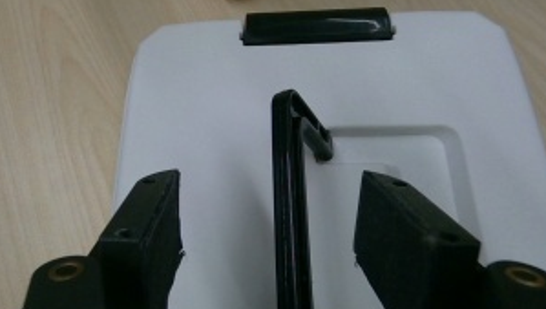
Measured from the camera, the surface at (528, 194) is 7 in away.
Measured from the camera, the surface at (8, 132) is 8 in away.
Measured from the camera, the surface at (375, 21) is 8 in away.
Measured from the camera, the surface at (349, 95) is 7 in away.
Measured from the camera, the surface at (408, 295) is 3 in away.
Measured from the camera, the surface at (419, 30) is 8 in away.
